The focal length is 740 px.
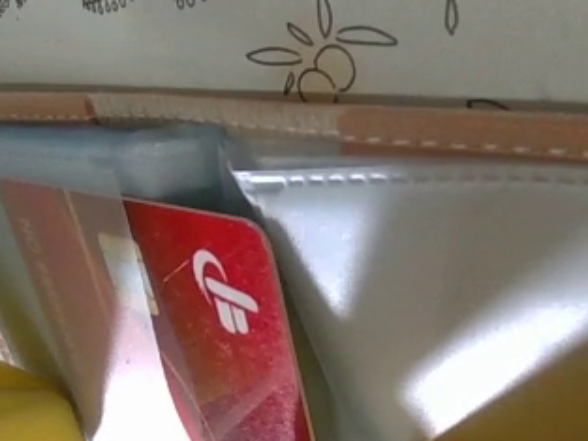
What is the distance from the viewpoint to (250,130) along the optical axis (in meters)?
0.08

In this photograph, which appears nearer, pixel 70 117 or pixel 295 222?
pixel 295 222

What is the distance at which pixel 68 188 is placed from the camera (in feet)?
0.32

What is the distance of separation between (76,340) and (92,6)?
0.05 m

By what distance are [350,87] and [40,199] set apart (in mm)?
51

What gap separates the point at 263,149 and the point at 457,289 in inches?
1.05

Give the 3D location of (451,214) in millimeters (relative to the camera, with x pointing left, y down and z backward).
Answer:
(-15, -1, -68)

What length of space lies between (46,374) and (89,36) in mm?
63

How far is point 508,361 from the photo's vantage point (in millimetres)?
71

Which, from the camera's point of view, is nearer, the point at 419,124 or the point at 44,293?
the point at 419,124

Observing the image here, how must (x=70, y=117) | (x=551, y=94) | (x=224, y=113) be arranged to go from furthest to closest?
(x=70, y=117) → (x=224, y=113) → (x=551, y=94)

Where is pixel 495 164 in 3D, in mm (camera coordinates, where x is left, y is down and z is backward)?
(-18, -5, -64)

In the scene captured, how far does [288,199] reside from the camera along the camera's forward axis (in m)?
0.08

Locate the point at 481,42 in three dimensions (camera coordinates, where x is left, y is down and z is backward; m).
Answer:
(-0.017, -0.016, -0.064)

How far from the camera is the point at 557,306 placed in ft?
0.21

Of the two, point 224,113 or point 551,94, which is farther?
point 224,113

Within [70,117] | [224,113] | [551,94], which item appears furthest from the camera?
[70,117]

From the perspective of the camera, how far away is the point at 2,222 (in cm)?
11.4

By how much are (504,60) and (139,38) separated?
50 millimetres

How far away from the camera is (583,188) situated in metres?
0.06

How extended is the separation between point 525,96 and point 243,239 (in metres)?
0.03

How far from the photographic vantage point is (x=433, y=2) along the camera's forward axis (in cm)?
6.6

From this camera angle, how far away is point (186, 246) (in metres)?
0.09
